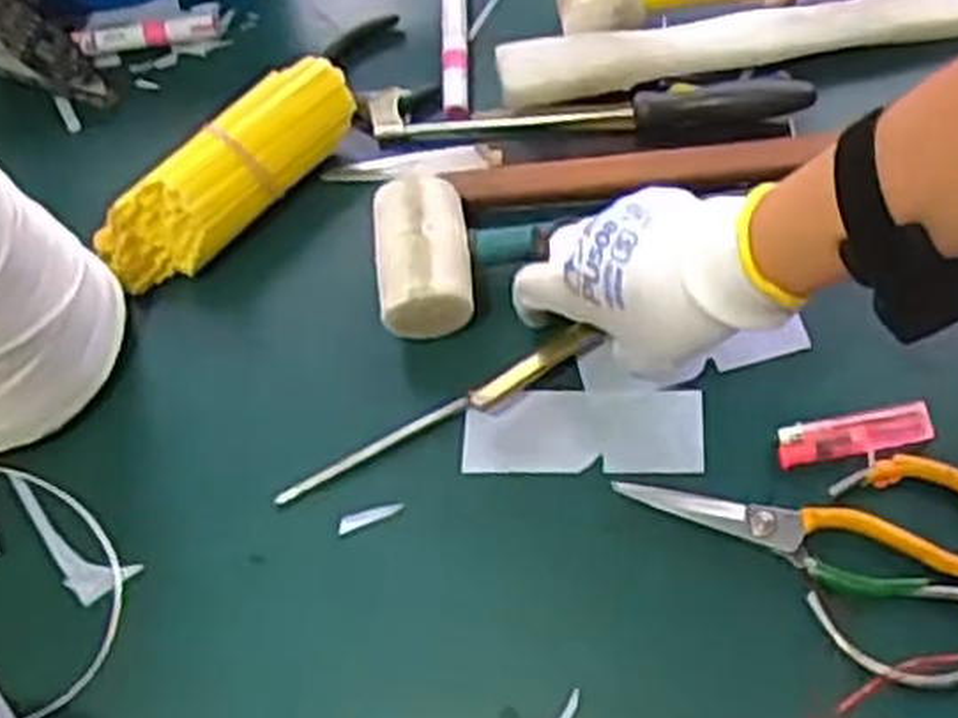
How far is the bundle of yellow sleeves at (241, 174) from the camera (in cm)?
59.1
